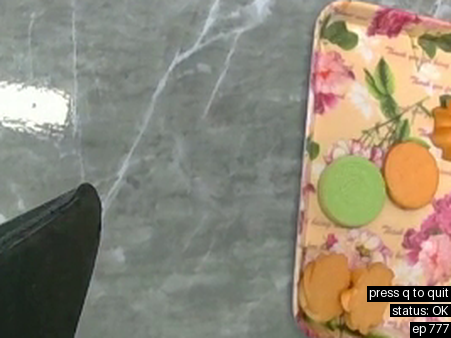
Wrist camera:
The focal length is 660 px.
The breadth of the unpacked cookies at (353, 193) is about 4 cm.
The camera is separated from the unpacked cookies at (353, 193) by 41 cm.
